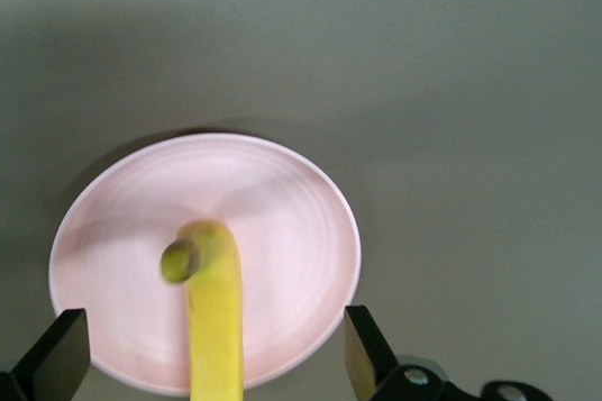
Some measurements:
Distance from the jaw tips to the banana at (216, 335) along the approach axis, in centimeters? 7.8
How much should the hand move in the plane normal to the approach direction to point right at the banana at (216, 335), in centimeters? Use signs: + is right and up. (-0.5, -5.2)
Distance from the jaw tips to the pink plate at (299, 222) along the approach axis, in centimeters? 12.0
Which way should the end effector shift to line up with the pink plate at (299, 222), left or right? right
